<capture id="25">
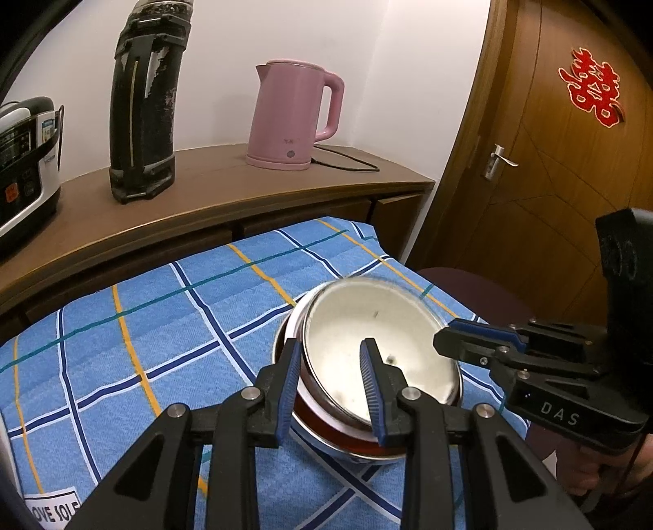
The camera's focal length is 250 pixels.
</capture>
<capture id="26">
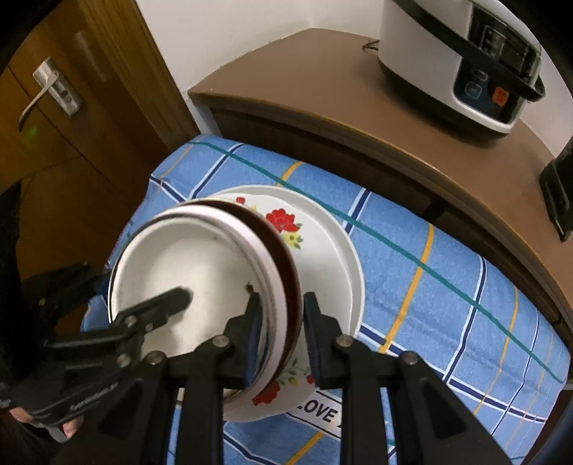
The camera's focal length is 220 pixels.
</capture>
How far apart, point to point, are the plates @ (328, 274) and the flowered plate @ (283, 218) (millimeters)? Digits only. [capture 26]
54
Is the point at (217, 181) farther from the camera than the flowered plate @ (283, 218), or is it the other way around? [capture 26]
point at (217, 181)
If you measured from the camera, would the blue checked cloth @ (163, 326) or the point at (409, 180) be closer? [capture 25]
blue checked cloth @ (163, 326)
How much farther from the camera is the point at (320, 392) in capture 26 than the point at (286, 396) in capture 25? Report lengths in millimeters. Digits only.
64
